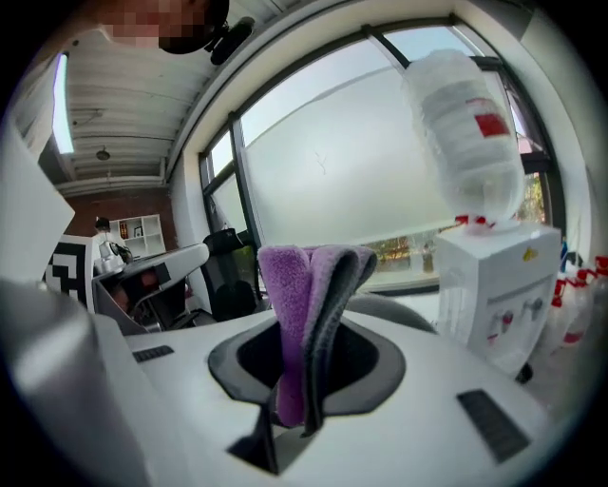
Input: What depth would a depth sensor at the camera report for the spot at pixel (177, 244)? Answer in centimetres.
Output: 220 cm.
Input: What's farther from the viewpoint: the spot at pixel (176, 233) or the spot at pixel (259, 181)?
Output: The spot at pixel (176, 233).
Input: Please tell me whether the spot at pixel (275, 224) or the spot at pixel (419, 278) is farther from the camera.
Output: The spot at pixel (275, 224).
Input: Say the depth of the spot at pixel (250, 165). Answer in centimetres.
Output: 136 cm.
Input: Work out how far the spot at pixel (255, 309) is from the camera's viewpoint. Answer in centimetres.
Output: 94 cm.
